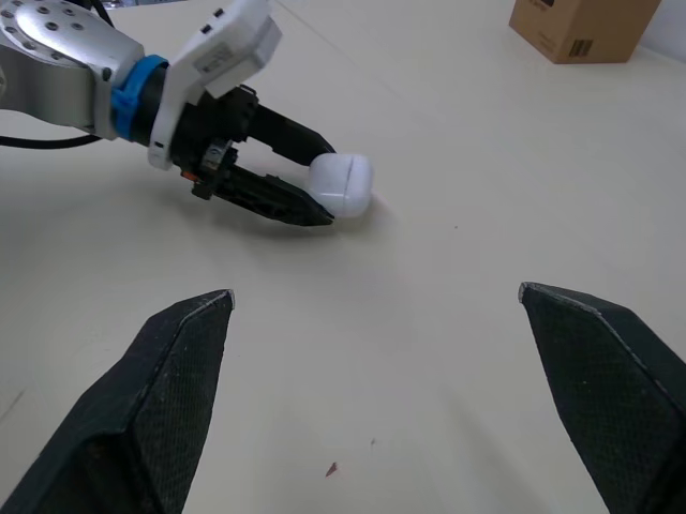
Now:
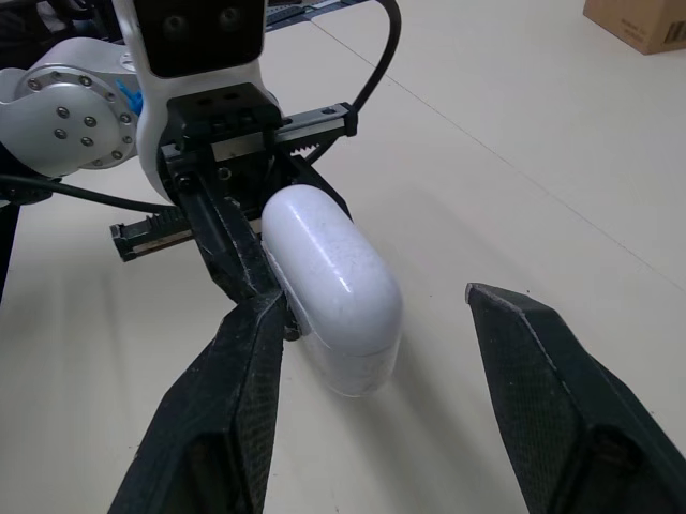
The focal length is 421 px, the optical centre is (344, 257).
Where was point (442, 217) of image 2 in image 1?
[388, 167]
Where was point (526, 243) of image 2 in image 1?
[459, 192]
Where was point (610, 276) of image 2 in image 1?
[523, 219]
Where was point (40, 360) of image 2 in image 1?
out of view
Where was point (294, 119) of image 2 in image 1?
moved
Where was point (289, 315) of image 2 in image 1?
on the gripper
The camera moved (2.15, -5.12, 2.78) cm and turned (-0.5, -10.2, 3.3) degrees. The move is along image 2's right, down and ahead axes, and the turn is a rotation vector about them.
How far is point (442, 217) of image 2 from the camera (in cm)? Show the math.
Same point in image 1: (388, 167)
Lens distortion: small
With the camera's turn undone = (388, 167) rotated by (0.5, 10.2, -3.3) degrees = (461, 155)
Shift in y = 155 - 217 = -62 px
Pixels from centre = 155 - 257 = -102 px
Depth = (focal length * move down - pixels from centre * move ahead) / shift = (421 * (-5.12) - (-102) * 2.78) / (-62) = (-2155.52 - (-283.56)) / (-62) = -1871.96 / (-62) = 30.2 cm
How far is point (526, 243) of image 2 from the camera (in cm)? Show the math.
Same point in image 1: (459, 192)
Lens distortion: small
With the camera's turn undone = (459, 192) rotated by (0.5, 10.2, -3.3) degrees = (540, 174)
Shift in y = 174 - 243 = -69 px
Pixels from centre = 174 - 257 = -83 px
Depth = (focal length * move down - pixels from centre * move ahead) / shift = (421 * (-5.12) - (-83) * 2.78) / (-69) = (-2155.52 - (-230.74)) / (-69) = -1924.78 / (-69) = 27.9 cm
